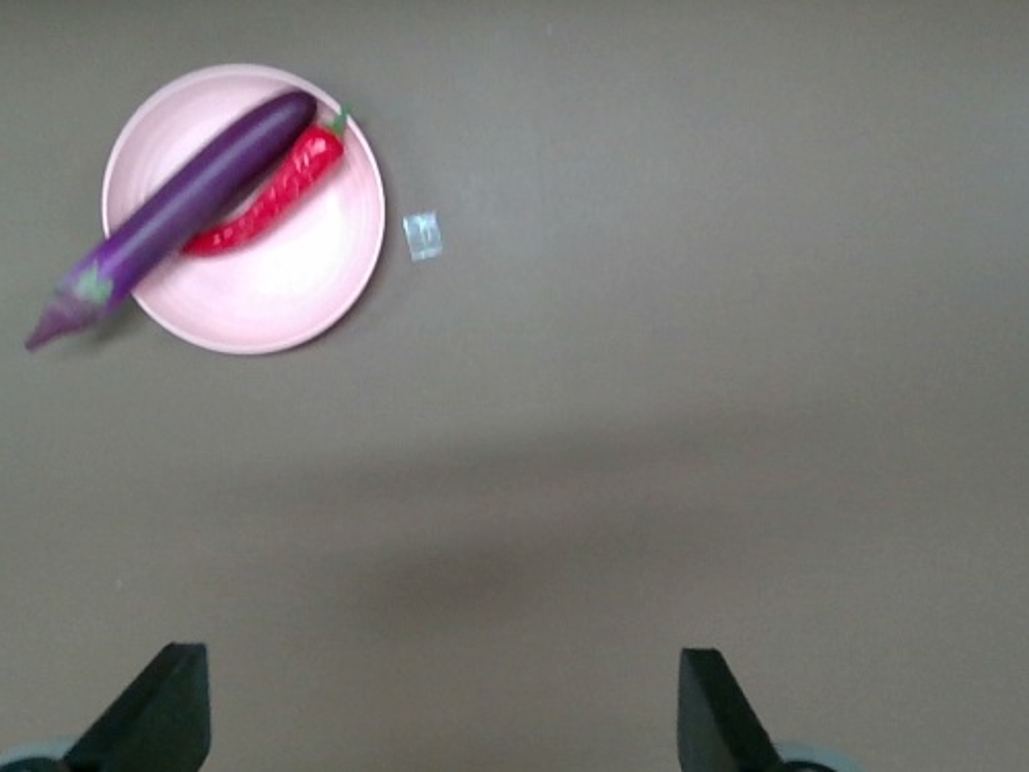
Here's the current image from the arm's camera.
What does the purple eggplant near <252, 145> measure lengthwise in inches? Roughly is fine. 10 inches
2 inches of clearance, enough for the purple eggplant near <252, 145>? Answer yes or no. yes
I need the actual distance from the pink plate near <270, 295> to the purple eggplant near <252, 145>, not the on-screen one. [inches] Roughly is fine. 4 inches
